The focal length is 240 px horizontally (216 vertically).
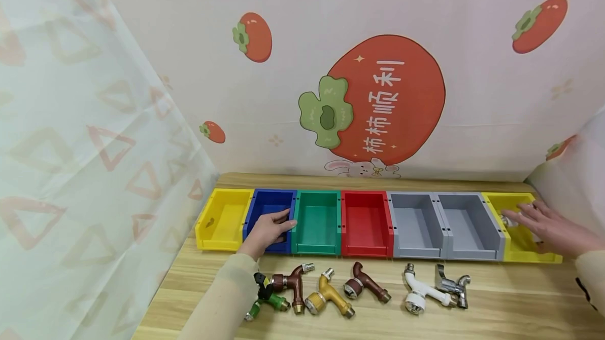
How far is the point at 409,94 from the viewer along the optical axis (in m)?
0.516

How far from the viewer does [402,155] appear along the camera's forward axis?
65.5 centimetres

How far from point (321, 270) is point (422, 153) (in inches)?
17.00

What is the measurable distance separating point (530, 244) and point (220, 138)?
0.874m

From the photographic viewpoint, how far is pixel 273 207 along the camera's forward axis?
730 mm

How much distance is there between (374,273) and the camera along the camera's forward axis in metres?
0.555

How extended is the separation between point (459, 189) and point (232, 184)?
2.284 ft

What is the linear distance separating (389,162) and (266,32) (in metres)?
0.478

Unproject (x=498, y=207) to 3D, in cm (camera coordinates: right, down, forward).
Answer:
(48.9, 10.4, 56.8)

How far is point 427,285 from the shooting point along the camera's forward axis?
515 mm

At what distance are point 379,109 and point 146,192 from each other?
1.925ft

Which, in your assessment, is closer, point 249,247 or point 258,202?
point 249,247

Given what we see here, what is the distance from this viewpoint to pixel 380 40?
0.446m

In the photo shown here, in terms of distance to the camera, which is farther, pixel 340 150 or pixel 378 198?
pixel 340 150

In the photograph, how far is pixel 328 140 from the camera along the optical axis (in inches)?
26.03

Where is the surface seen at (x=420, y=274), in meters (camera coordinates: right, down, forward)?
(0.270, 0.268, 0.537)

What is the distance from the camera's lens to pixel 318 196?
0.671m

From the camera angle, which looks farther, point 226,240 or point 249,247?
point 226,240

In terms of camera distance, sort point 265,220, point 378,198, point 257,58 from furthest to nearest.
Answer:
point 378,198, point 265,220, point 257,58

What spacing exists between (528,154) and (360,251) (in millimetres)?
535

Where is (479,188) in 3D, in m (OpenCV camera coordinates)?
(0.517, 0.060, 0.669)

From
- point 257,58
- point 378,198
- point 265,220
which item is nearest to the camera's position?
point 257,58

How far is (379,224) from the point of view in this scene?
0.654 m
